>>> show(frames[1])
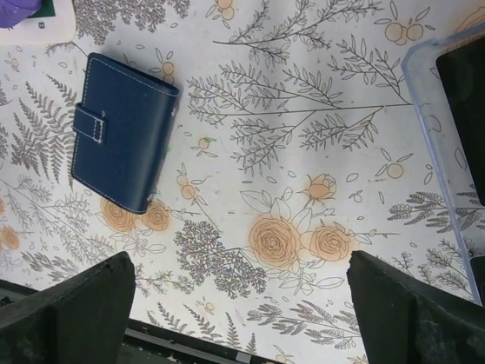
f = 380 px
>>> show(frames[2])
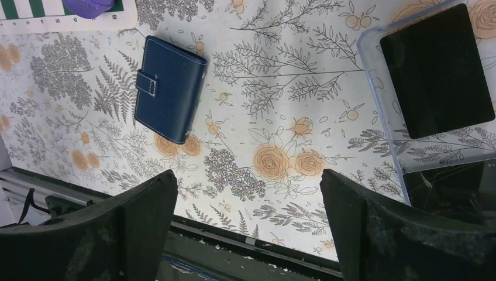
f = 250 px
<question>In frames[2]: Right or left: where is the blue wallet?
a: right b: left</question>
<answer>b: left</answer>
